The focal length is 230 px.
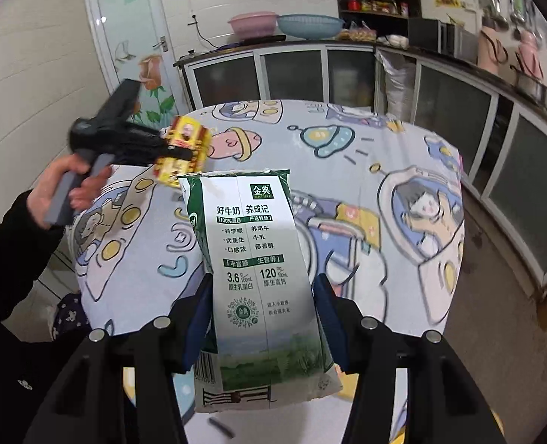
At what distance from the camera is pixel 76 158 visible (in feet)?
0.639

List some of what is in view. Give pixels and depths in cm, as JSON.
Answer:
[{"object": "blue basin", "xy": [310, 25], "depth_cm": 115.1}, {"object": "cabinets", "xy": [291, 75], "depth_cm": 135.2}, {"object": "table", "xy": [396, 186], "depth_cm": 36.6}, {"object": "green-and-white milk carton", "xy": [261, 276], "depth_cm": 12.0}, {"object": "box", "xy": [186, 132], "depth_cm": 33.1}, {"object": "pink basin", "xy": [252, 23], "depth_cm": 110.7}]

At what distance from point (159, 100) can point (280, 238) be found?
2.247 metres

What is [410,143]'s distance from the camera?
18.33 inches

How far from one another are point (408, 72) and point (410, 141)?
119.2 centimetres

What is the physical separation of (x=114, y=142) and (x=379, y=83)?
184.6 cm

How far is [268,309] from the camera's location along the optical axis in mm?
112

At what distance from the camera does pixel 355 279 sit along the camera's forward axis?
10.36 inches

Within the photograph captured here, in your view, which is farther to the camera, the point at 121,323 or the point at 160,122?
the point at 160,122

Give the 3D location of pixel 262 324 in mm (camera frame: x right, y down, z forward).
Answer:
(-5, 51, 108)

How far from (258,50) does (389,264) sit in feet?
4.836

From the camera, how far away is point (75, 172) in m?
0.202

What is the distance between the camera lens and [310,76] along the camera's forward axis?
137.8 cm

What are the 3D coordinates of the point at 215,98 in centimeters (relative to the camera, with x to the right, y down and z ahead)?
(-38.8, -84.1, 137.0)

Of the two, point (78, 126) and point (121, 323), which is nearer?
point (78, 126)

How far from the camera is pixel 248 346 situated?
10.1 centimetres

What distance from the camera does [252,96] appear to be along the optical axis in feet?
4.619

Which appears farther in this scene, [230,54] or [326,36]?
[326,36]
